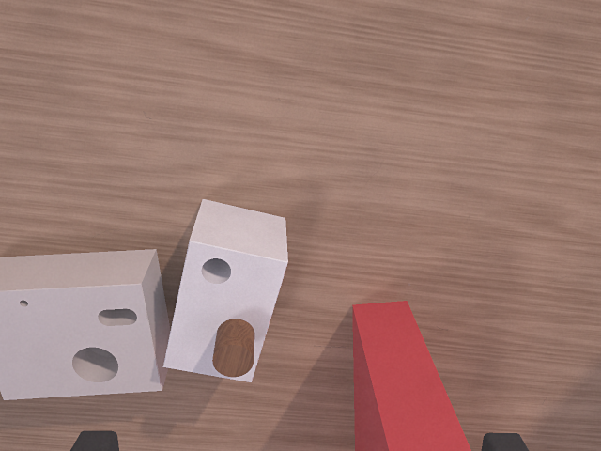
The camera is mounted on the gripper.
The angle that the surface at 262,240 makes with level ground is 90 deg.
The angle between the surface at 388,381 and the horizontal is 90 deg.
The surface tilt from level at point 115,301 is 0 deg.
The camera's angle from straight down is 26 deg.
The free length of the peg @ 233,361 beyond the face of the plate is 0.022 m.
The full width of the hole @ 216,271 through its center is 0.015 m.
